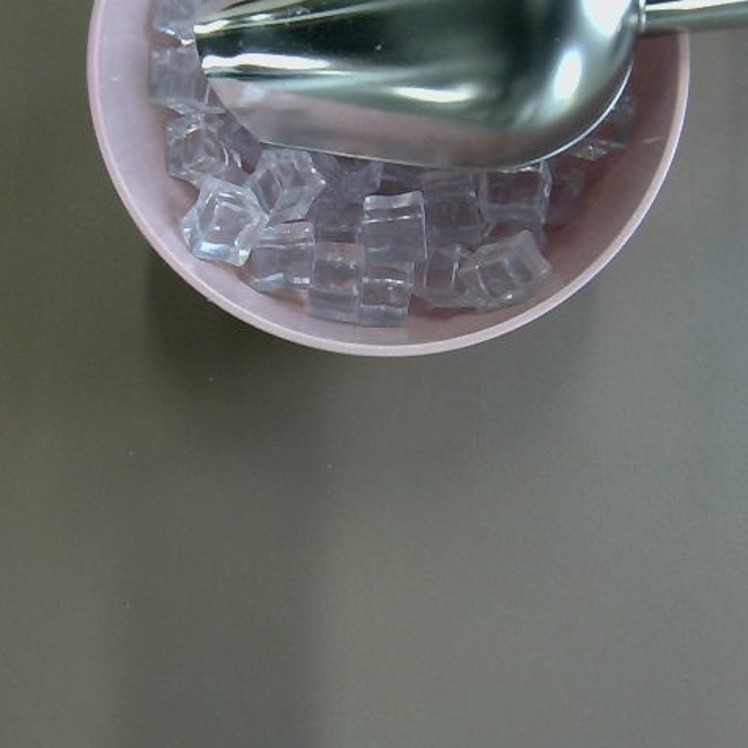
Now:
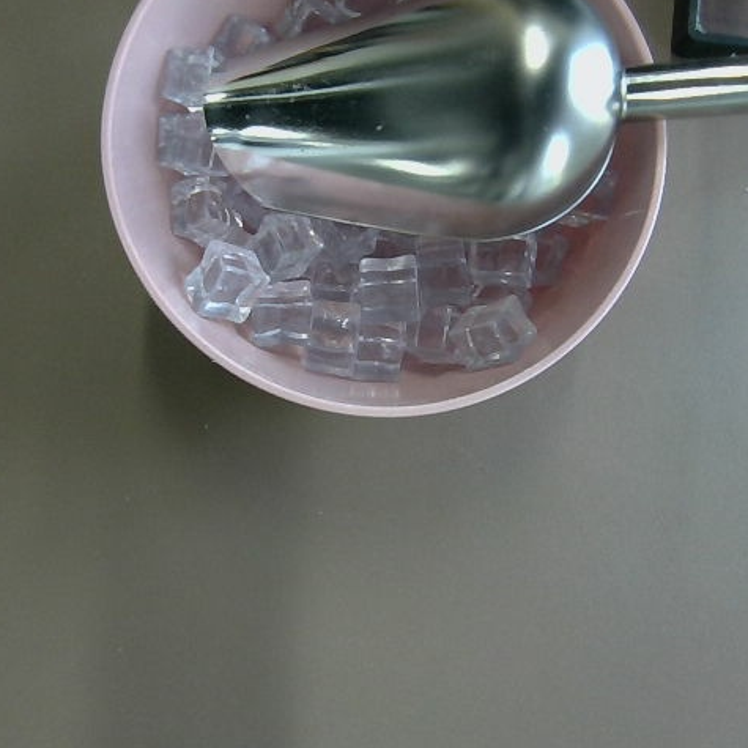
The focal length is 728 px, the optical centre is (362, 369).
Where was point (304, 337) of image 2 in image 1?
[307, 282]
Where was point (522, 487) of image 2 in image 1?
[538, 437]
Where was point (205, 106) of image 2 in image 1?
[197, 36]
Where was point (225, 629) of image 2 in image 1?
[235, 583]
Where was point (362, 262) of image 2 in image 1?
[367, 200]
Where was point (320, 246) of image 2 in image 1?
[322, 183]
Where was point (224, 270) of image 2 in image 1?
[220, 206]
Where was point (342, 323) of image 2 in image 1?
[346, 264]
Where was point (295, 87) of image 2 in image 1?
[291, 12]
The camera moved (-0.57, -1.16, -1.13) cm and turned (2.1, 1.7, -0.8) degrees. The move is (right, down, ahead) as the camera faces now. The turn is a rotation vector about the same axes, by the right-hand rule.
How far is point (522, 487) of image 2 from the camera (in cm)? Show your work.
Same point in image 1: (538, 437)
Lens distortion: small
Corrected for the turn = (538, 437) rotated by (-2.1, -1.7, 0.8) degrees = (515, 466)
Parallax in y = 466 − 487 = -21 px
Pixels from centre = 466 − 369 = 97 px
Depth = (focal length × move down − pixels from centre × move ahead) / parallax = (728 × (-1.16) − 97 × (-1.13)) / (-21) = (-844.48 − (-109.61)) / (-21) = -734.87 / (-21) = 35.0 cm
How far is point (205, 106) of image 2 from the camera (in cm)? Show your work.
Same point in image 1: (197, 36)
Lens distortion: small
Corrected for the turn = (197, 36) rotated by (-2.1, -1.7, 0.8) degrees = (181, 63)
Parallax in y = 63 − 106 = -43 px
Pixels from centre = 63 − 369 = -306 px
Depth = (focal length × move down − pixels from centre × move ahead) / parallax = (728 × (-1.16) − (-306) × (-1.13)) / (-43) = (-844.48 − 345.78) / (-43) = -1190.26 / (-43) = 27.7 cm
